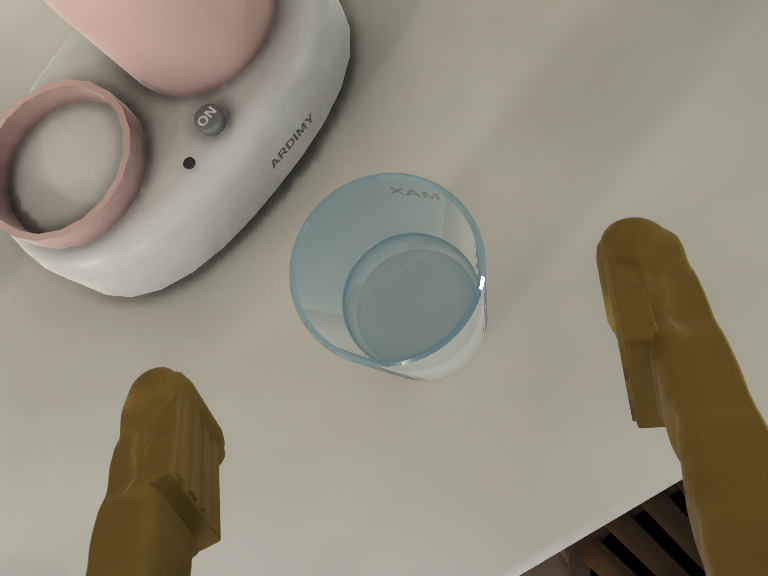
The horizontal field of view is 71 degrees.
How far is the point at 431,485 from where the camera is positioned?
23.2 centimetres

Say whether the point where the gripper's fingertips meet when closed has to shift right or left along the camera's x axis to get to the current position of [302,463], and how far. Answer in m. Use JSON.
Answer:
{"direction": "left", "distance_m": 0.040}

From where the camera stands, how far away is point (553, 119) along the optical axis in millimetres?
255

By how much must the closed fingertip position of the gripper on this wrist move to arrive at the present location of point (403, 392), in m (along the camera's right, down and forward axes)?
(0.006, 0.033, 0.107)

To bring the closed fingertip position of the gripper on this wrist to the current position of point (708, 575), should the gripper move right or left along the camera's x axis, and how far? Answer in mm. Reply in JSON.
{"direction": "right", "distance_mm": 36}

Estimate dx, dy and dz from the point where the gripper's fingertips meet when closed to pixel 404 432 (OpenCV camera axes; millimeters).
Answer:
(6, 50, 103)

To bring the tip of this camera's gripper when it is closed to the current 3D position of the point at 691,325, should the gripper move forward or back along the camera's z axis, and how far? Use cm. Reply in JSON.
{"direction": "back", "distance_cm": 4.4}

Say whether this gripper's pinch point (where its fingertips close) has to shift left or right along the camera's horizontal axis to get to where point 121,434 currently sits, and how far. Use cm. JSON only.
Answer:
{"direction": "left", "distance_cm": 6.2}

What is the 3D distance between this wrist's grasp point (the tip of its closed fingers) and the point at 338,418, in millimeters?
122

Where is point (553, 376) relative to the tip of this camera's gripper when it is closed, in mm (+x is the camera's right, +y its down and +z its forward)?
(70, 24, 96)

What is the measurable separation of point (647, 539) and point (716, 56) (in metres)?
0.65

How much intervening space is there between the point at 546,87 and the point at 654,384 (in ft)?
0.67

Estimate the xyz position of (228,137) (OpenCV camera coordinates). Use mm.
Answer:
(-66, -64, 230)

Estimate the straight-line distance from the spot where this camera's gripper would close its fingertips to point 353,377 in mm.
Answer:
117

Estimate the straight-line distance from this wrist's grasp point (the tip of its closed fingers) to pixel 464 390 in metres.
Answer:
0.11

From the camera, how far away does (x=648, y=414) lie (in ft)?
0.32

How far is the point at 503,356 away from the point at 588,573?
658 millimetres

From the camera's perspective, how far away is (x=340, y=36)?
0.850 ft

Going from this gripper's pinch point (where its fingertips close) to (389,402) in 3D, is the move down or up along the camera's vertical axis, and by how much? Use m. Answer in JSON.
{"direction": "down", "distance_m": 0.038}

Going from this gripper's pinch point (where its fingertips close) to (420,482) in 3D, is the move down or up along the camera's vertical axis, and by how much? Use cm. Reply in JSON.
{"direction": "down", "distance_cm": 7.0}
